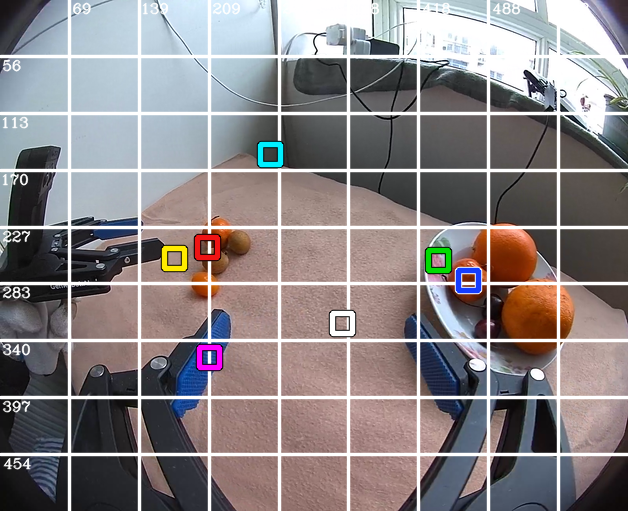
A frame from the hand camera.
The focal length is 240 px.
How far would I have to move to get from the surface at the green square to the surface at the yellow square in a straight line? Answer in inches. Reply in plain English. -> Measured point to point, the surface at the green square and the surface at the yellow square are 11.5 inches apart.
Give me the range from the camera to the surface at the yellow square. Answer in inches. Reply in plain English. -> Relative to the camera, the surface at the yellow square sits at a depth of 10.2 inches.
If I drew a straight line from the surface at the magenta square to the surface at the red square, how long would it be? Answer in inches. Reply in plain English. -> Straight-line distance, the surface at the magenta square to the surface at the red square: 8.4 inches.
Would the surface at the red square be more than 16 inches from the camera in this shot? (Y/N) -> N
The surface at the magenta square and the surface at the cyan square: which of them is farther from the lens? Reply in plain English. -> Of the surface at the magenta square and the surface at the cyan square, the more remote from the camera is the surface at the cyan square.
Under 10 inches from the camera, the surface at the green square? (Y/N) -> Y
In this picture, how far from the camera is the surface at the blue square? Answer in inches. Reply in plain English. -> The distance between the lens and the surface at the blue square is 6.9 inches.
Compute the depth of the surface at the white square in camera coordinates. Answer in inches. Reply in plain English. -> The estimated depth of the surface at the white square from the camera is 7.8 inches.
